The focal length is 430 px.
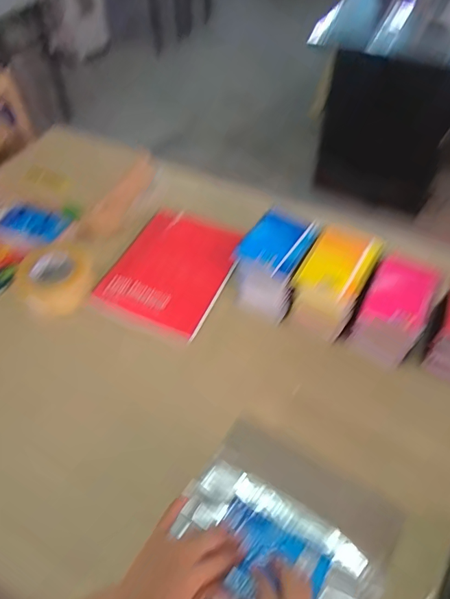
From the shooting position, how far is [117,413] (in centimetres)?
71.0

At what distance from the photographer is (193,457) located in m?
0.778

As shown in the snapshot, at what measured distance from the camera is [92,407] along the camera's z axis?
2.272ft

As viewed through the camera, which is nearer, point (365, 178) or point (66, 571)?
point (66, 571)

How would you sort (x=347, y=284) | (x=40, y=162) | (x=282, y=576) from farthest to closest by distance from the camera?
(x=40, y=162) → (x=347, y=284) → (x=282, y=576)

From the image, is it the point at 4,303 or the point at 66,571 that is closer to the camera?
the point at 66,571

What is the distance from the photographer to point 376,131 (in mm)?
2321

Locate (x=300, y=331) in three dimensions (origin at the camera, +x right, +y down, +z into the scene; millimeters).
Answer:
(138, 58, 782)

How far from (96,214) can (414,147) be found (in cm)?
199.1

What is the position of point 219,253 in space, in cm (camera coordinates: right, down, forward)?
(-1.0, -9.2, 86.4)

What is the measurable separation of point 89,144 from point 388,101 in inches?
72.16

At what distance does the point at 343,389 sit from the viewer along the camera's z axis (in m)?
0.801

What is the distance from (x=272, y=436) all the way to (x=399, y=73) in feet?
6.823

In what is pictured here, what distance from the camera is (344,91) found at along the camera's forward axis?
224.7cm

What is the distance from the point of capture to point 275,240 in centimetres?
73.2

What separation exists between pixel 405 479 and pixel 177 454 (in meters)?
0.406

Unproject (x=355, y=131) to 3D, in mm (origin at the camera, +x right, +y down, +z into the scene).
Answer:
(710, -915, 2339)

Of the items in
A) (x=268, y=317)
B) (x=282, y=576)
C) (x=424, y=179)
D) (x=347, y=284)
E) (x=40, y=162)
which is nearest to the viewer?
(x=282, y=576)

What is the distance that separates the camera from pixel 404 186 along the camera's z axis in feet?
7.912

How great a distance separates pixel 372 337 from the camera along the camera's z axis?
77.9 centimetres

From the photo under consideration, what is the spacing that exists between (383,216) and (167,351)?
2147 millimetres

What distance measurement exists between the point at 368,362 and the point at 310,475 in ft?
0.774

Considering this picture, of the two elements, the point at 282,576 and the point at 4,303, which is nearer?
the point at 282,576
